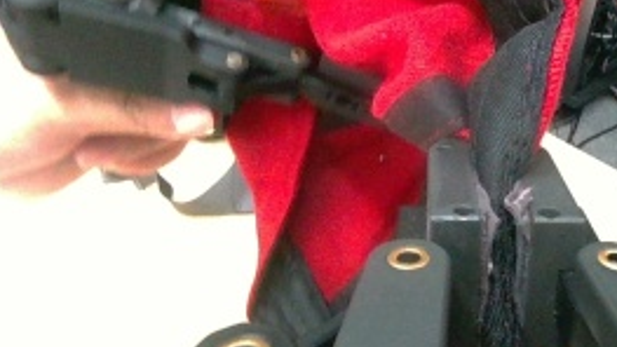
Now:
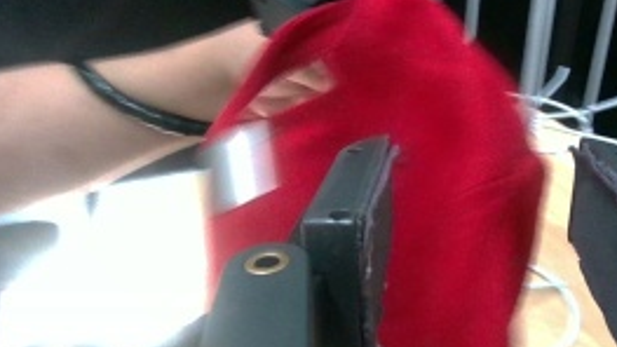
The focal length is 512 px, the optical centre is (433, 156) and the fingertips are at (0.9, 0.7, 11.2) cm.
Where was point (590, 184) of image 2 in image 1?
[466, 339]
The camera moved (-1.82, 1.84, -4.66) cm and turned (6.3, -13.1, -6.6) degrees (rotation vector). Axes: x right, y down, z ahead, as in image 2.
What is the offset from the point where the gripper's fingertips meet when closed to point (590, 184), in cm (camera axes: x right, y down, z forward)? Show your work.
Match in image 1: (466, 339)
Lens distortion: small
Corrected for the turn = (466, 339) rotated by (-6.3, 13.1, 6.6) degrees = (565, 424)
Disparity in y = 424 - 184 = 240 px
Pixels from centre = 424 - 156 = 268 px
Depth = (focal length * move down - pixels from centre * move ahead) / disparity = (512 * 1.84 - 268 * (-4.66)) / 240 = (942.08 - (-1248.88)) / 240 = 2190.96 / 240 = 9.1 cm
Right of the camera = (x - centre x) * depth / focal length = (590 - 433) * 9.1 / 512 = 2.8 cm
Down from the camera = (y - centre y) * depth / focal length = (184 - 156) * 9.1 / 512 = 0.5 cm
From the fingertips = (right, down, depth) - fingertips = (2.8, 0.5, 9.1) - (0.9, 0.7, 11.2) = (1.9, -0.2, -2.1) cm
Would the fingertips close on that exact spot? yes
